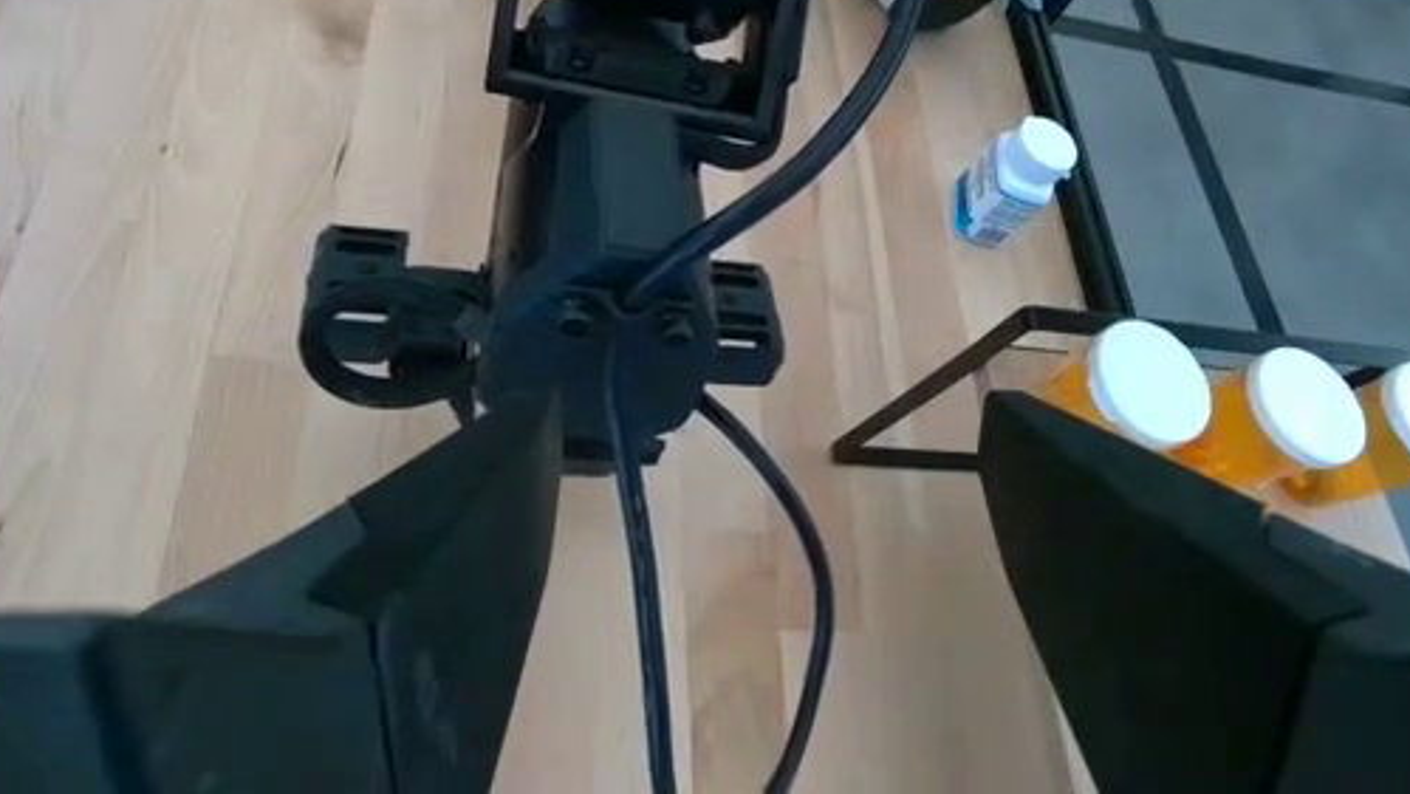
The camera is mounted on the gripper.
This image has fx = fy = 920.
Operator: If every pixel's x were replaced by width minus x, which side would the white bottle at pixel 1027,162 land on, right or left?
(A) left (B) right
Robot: A
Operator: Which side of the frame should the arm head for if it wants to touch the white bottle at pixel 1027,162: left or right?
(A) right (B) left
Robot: A
